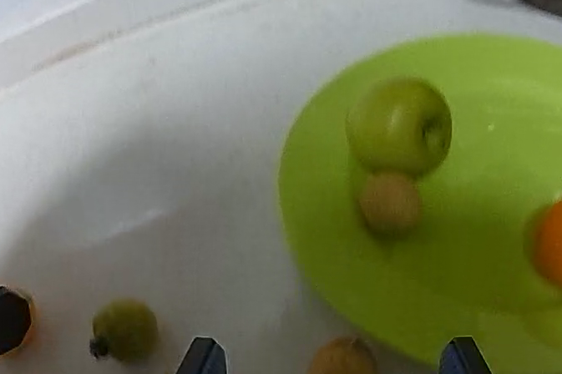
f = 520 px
Taking depth into account, the lime green plate at (531, 104) and the green apple at (397, 128) are 10.7 cm apart.
The green apple at (397, 128) measures 4.9 cm across.
Of the lime green plate and the green apple at (397, 128), the one in front from the camera's view is the green apple.
